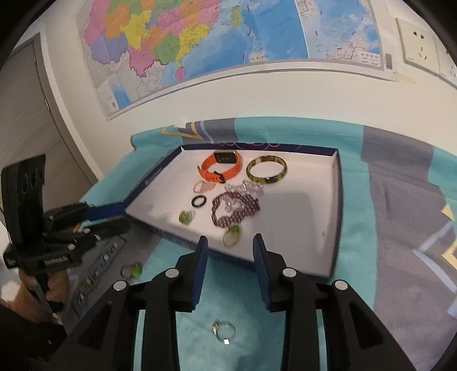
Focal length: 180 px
Please work out how wide the orange watch is. Use cm. No need to be exact. Return JSON. -> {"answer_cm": 7}
What depth would a depth sensor at the camera report for the orange watch, in cm? No need to be exact. Return JSON. -> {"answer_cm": 29}
Can you measure the map seen at (x=137, y=63) to the orange watch seen at (x=222, y=156), in cm? No need to be exact. Return JSON. -> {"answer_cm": 39}
